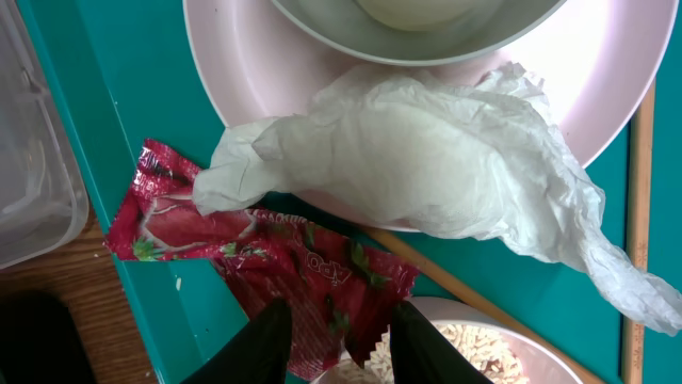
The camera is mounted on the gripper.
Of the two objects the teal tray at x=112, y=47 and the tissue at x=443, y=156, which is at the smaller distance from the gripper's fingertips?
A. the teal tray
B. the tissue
B
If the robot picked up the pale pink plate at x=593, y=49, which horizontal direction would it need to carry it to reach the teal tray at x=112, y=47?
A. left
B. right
A
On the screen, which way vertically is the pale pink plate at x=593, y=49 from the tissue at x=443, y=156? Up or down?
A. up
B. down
A
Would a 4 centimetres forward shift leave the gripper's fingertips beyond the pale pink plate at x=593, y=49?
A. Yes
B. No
B
